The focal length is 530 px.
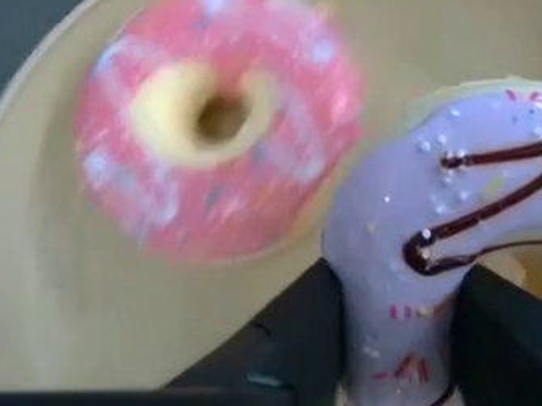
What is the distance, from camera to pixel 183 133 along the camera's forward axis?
0.475 feet

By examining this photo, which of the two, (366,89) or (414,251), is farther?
(366,89)

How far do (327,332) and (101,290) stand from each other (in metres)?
0.108

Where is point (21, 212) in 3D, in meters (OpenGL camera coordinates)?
(-0.069, -0.003, -0.161)

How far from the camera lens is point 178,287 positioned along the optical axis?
16.0 centimetres

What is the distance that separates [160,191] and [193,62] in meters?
0.037

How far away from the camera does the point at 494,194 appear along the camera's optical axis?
80 mm

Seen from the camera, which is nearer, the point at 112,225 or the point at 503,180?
the point at 503,180

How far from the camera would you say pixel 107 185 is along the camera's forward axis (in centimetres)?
14.2

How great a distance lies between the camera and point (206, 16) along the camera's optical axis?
0.147 m

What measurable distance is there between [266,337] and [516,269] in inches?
2.14

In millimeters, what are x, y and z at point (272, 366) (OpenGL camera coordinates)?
(0, -19, -63)

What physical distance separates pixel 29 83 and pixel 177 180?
5.8 centimetres

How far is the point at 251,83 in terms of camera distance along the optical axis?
0.147 m

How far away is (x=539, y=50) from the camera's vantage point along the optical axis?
0.458 feet

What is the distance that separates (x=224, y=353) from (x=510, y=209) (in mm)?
49

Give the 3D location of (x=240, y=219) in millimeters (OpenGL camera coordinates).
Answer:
(-7, -4, -132)

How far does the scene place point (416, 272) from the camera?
0.083 m

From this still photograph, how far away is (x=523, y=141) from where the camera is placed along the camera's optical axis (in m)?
0.079

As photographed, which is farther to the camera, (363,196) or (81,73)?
(81,73)

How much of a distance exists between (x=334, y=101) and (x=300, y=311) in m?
0.071
